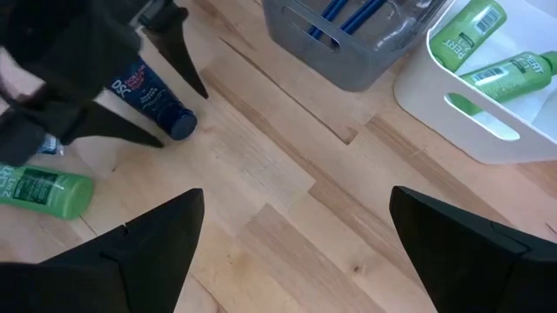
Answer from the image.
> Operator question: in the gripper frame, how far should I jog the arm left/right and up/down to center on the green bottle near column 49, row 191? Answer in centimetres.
19.5 centimetres left and 5.2 centimetres down
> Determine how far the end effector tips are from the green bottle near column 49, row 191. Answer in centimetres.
22.8 centimetres
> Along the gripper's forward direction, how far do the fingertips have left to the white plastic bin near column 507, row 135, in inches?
4.3 inches
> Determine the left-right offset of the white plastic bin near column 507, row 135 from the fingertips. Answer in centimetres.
16.3 centimetres right
